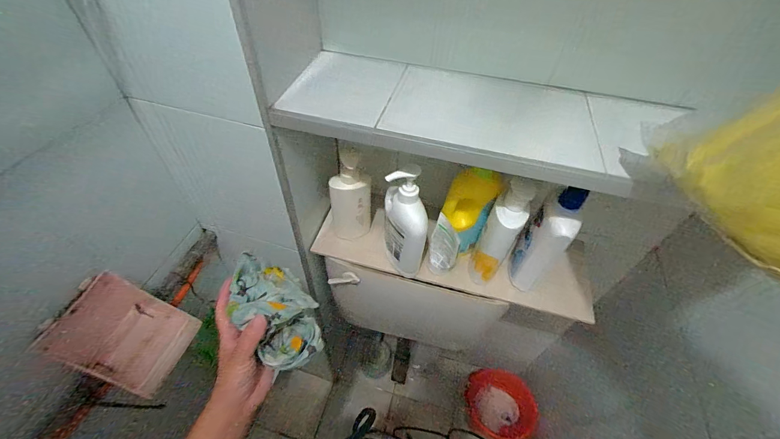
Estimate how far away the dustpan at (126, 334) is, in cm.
54.5
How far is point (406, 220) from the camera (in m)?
0.596
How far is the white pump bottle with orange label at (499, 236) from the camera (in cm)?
63.6
